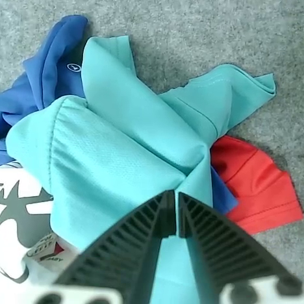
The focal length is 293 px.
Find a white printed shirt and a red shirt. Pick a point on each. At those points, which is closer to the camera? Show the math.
White printed shirt: at (15, 220), depth ≈ 18.2 cm
Red shirt: at (258, 189), depth ≈ 25.0 cm
Comparison: 18.2 < 25.0
Closer to the camera: white printed shirt
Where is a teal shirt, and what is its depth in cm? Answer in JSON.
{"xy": [115, 148], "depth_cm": 16.9}
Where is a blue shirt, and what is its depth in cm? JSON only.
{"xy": [44, 76], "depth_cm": 23.5}
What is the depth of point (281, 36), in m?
0.263
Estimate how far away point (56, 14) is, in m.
0.290
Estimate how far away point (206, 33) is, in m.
0.271
